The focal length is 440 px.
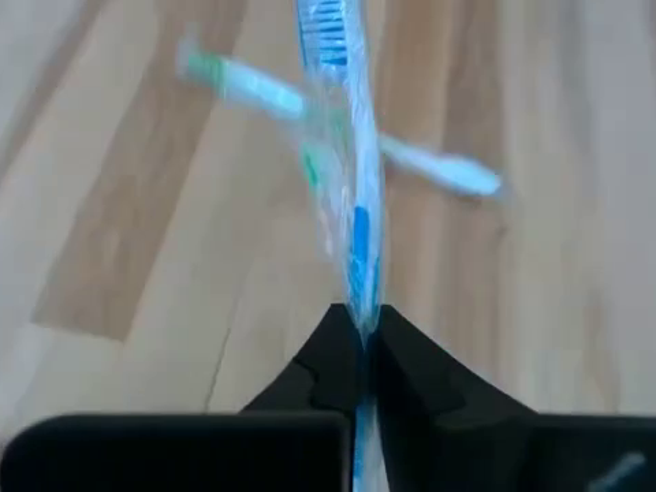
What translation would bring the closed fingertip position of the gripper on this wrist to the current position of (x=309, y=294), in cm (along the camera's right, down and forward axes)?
(-1.7, 0.4, 9.7)

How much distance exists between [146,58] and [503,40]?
0.724ft

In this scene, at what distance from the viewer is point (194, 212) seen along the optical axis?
0.220 metres

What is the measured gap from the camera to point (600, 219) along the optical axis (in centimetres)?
23.2

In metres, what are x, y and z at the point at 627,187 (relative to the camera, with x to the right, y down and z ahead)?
(0.162, -0.031, 0.241)

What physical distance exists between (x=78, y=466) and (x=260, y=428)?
0.016m

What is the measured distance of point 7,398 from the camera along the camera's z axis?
18.0 centimetres

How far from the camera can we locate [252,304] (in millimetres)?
203

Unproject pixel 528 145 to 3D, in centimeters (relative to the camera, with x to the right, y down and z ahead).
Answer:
(11.2, -5.6, 24.9)

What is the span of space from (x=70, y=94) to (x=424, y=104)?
201 millimetres

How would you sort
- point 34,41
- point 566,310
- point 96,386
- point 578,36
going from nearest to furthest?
point 96,386 → point 566,310 → point 34,41 → point 578,36

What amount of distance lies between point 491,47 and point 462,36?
19 mm

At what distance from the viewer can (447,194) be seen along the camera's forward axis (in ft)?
0.763

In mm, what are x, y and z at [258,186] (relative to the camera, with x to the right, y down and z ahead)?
(-36, -31, 228)

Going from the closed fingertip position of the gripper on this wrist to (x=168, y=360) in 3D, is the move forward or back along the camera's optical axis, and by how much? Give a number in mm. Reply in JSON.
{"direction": "forward", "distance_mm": 81}

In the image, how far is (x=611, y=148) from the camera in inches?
9.91

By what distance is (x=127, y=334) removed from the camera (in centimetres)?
19.4

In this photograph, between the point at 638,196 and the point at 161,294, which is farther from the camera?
the point at 638,196

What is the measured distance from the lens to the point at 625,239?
228 mm

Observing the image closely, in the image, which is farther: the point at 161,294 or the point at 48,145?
the point at 48,145

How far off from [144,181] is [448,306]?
0.537 feet

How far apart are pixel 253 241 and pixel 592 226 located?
0.174m

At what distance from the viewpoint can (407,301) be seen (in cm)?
20.8

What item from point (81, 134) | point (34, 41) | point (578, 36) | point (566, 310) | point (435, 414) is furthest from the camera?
point (578, 36)

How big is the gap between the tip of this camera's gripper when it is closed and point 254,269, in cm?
10.9

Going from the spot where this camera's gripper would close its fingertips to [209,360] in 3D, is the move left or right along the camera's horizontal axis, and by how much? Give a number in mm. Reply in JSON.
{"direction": "left", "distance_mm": 60}

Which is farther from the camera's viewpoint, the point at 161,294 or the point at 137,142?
the point at 137,142
